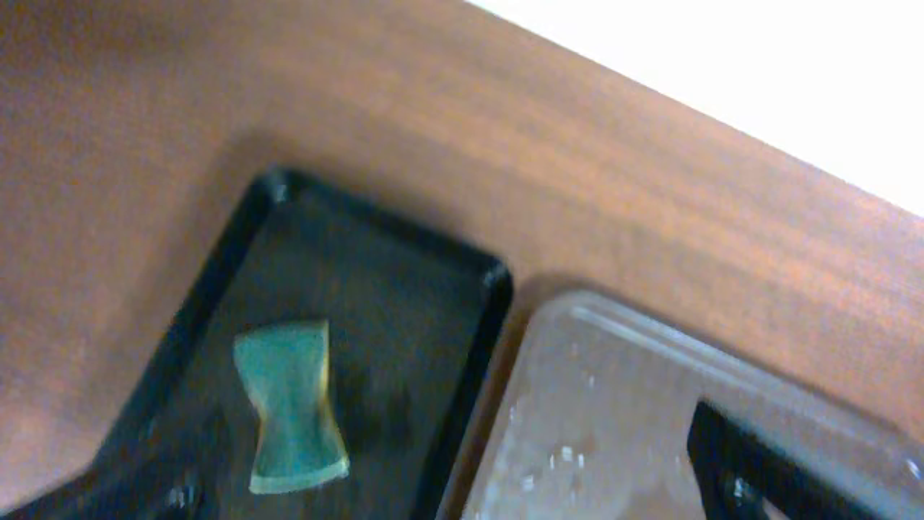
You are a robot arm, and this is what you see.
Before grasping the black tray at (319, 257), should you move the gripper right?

no

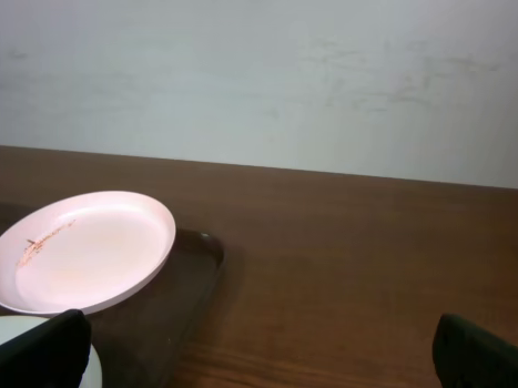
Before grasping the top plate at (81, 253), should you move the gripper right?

no

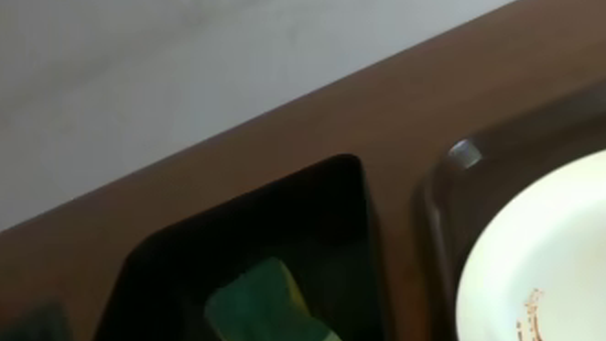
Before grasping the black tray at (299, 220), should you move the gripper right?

no

